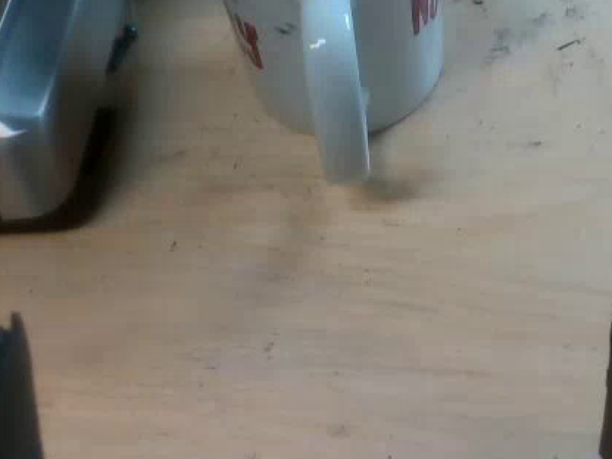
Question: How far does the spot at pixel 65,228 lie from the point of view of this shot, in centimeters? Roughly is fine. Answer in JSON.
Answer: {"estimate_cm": 35}

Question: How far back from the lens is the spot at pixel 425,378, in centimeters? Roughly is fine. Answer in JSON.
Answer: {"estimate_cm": 29}

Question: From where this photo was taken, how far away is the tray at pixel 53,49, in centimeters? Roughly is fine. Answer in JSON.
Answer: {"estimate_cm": 33}

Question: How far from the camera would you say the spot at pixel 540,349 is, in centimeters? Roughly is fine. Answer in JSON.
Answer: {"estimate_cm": 29}

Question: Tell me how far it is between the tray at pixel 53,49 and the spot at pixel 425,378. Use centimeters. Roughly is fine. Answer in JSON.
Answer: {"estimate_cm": 18}

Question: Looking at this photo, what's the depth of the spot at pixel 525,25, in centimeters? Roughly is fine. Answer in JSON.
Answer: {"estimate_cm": 37}

